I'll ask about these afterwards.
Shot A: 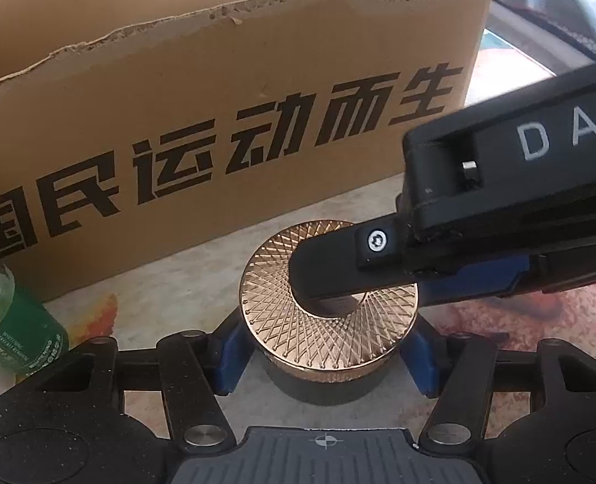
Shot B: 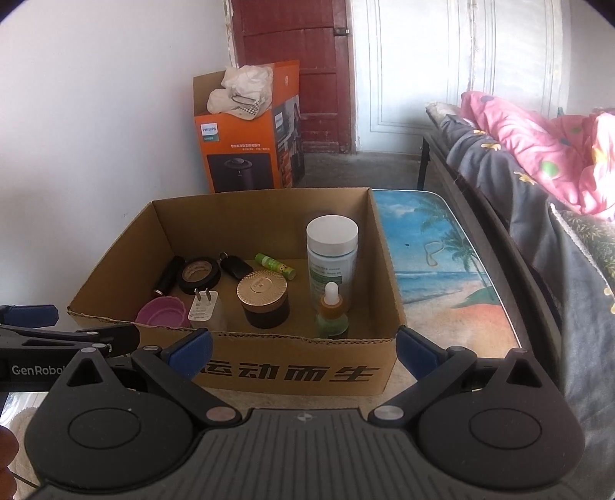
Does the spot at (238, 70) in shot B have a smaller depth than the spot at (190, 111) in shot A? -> no
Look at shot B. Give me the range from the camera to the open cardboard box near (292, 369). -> 8.5 inches
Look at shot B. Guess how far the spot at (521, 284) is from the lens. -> 15.8 inches
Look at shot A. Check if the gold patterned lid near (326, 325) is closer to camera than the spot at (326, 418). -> yes
